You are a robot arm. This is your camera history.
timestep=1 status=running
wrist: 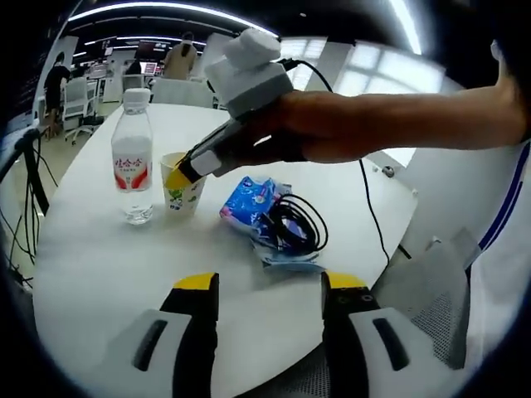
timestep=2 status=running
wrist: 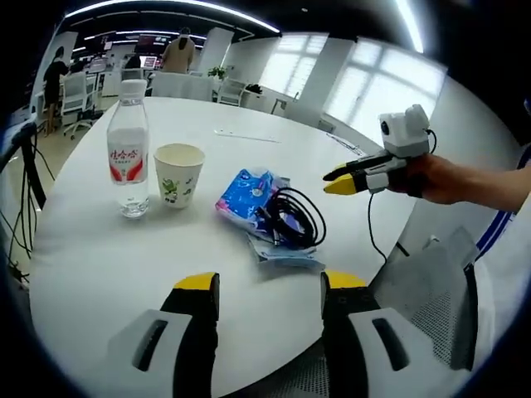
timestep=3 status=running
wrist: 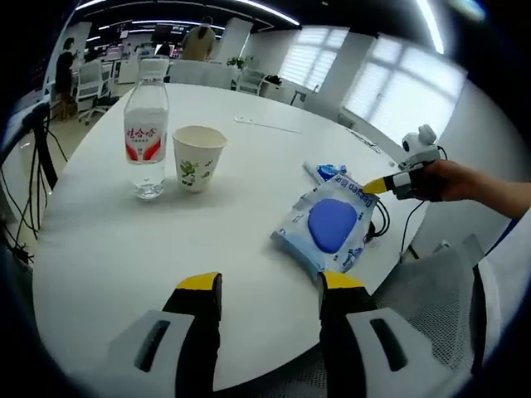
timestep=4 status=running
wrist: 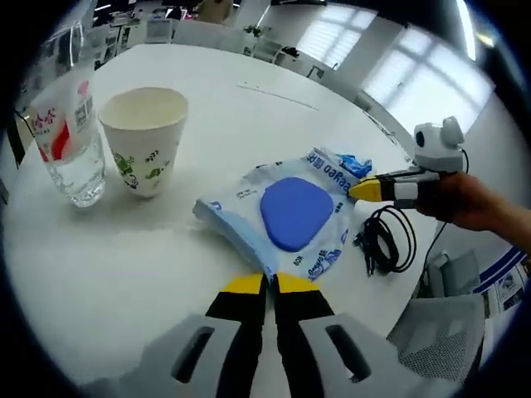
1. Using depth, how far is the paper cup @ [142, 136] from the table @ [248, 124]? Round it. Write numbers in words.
Twenty-one centimetres
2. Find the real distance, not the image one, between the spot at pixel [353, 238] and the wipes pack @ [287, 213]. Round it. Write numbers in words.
Twelve centimetres
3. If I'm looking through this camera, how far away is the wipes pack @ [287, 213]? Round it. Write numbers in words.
Seventeen centimetres
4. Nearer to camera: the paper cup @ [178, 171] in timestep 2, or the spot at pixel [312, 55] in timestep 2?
The paper cup @ [178, 171] in timestep 2
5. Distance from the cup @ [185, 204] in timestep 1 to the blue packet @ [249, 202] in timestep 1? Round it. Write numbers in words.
Eleven centimetres
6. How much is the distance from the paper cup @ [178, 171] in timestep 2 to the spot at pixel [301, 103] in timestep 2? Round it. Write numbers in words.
Three hundred fifty-four centimetres
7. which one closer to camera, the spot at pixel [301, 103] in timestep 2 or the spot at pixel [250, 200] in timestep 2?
The spot at pixel [250, 200] in timestep 2
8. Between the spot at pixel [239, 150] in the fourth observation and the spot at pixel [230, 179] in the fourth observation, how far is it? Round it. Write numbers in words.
Five centimetres
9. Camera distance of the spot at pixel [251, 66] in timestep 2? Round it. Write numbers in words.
Four hundred seventeen centimetres
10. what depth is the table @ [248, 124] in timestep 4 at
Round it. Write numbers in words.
Twenty-seven centimetres
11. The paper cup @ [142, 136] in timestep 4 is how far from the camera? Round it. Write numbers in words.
Eight centimetres
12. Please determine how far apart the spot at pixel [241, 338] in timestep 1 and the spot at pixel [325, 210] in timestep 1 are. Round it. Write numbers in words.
Thirty-five centimetres
